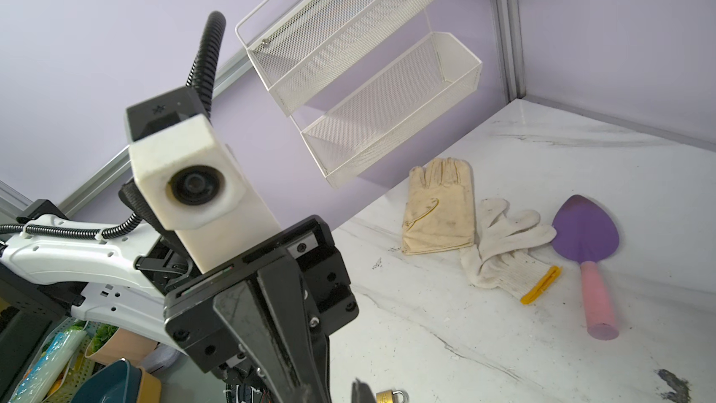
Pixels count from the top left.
If I pad the canvas so the plastic garden trowel ends up centred, which side needs no padding, right or left?
1: left 2: right
1: left

If you traced a finger across the picture starting from its right side, would it hit the plastic garden trowel after the fabric glove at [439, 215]?
1: no 2: yes
1: no

If the fabric glove slid into the yellow strip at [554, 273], which way would the yellow strip get knocked from the camera's view, left or right?
1: left 2: right
2: right

If the arm slides the brass padlock to the left in the image, does that move it toward or away from the yellow strip?
1: away from 2: toward
1: away from

Using a depth slice that isolates whichever of the fabric glove and the yellow strip is nearer, would the slice contain the yellow strip?
1: no 2: yes
2: yes

